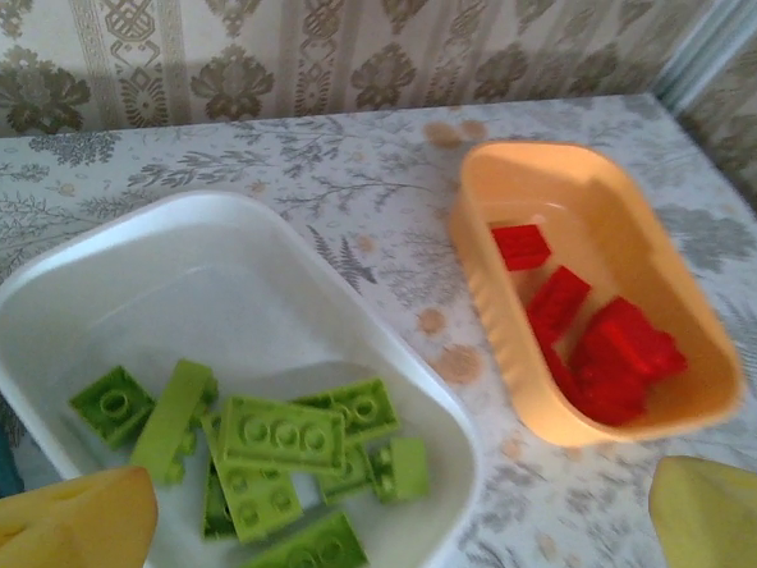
**What's the sideways direction that gets the gripper clear of the orange tub at 601,230?**
left

**To bring the orange tub at 601,230 to the lime green lego at 113,406, is the motion to the right or to the left in the image?**
left

**To reach the orange tub at 601,230, which is stationary, would the lime green lego at 113,406 move closer to the camera or farther from the camera?**
farther

**Which is it in the photo: is the lime green lego at 113,406 up or down from the orange tub at 601,230?**
down

